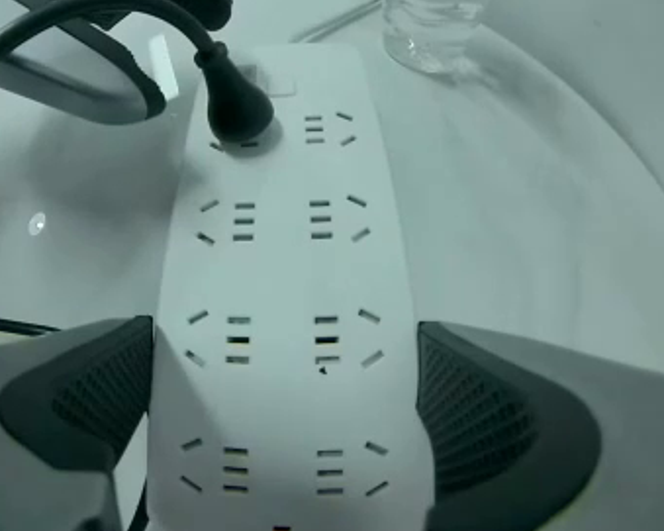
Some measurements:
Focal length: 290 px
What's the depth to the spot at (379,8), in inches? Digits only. 7.4
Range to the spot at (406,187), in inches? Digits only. 5.8
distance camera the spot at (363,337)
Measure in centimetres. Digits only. 10.3
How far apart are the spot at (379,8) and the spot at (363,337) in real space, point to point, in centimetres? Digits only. 25.0
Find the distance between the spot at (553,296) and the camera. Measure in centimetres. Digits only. 14.2
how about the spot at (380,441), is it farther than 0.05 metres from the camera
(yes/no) Yes
